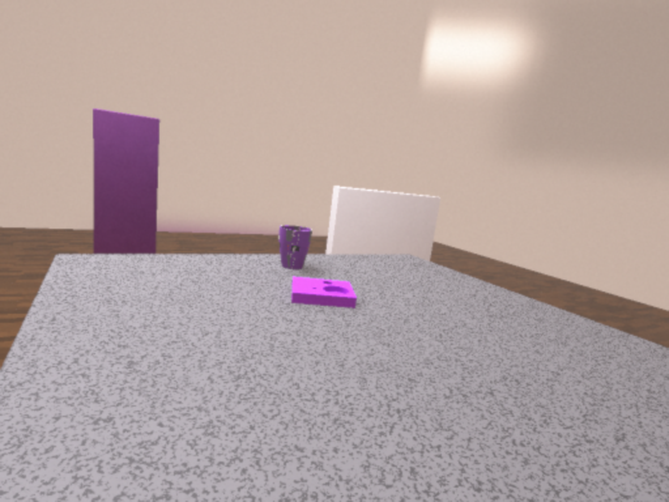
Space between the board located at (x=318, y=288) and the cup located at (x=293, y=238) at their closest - 107 mm
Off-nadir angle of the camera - 79 degrees
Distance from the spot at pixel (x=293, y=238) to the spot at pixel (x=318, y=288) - 170 mm
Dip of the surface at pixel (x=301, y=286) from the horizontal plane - 1 degree
